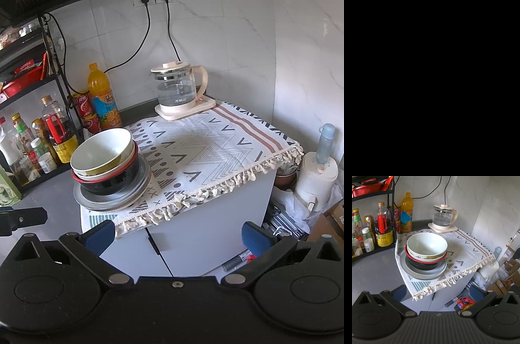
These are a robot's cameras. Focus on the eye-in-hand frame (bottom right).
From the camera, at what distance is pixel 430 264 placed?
332 mm

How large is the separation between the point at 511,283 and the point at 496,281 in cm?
17.8

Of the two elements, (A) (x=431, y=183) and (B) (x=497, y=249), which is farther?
(B) (x=497, y=249)

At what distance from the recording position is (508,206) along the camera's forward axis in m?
0.77

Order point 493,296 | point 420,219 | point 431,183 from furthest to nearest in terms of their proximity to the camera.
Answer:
point 420,219 → point 431,183 → point 493,296

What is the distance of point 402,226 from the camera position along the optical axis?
24.23 inches

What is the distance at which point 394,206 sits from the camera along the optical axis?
1.654 ft

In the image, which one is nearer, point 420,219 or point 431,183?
point 431,183

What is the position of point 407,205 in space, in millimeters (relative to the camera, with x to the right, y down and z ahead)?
(-181, -344, 520)

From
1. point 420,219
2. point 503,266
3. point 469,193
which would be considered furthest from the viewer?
point 503,266

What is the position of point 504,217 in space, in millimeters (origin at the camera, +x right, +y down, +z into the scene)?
(839, -531, 877)

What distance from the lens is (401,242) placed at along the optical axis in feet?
1.84

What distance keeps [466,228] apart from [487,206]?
44.8cm

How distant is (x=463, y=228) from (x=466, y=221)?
0.360 ft

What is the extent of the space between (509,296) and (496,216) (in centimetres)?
128.2

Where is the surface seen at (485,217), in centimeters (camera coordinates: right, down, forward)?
(67.6, -58.8, 110.1)

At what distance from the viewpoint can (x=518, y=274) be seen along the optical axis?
34.12 inches

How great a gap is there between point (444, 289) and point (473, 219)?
1070 mm

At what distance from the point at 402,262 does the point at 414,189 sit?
0.53 metres

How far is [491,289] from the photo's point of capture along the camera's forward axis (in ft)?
2.80

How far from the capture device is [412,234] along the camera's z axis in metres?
0.65

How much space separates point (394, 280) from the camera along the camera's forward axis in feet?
1.23

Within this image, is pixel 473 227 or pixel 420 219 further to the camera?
pixel 473 227
